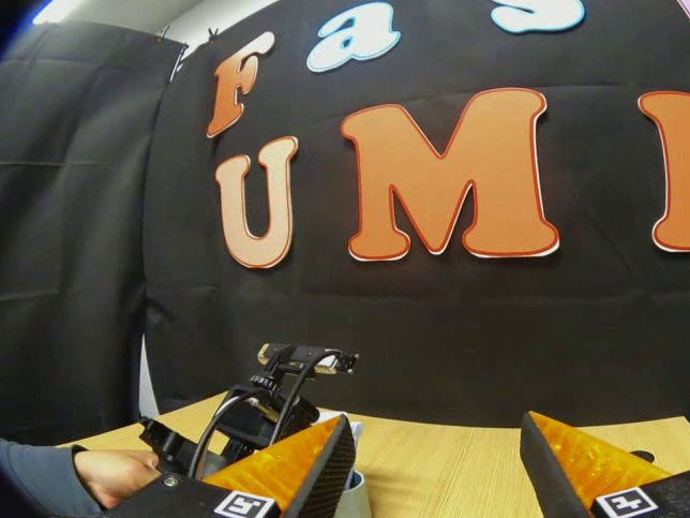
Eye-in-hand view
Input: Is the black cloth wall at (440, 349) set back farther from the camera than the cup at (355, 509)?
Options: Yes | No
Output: Yes
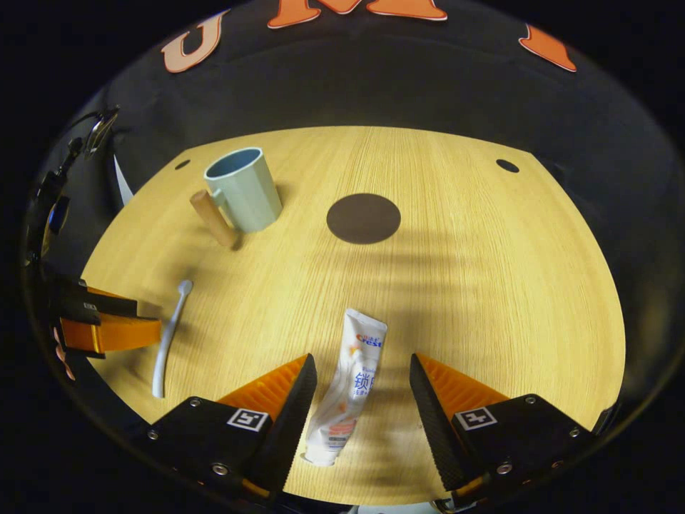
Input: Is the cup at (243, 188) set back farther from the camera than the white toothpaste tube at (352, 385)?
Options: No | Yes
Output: Yes
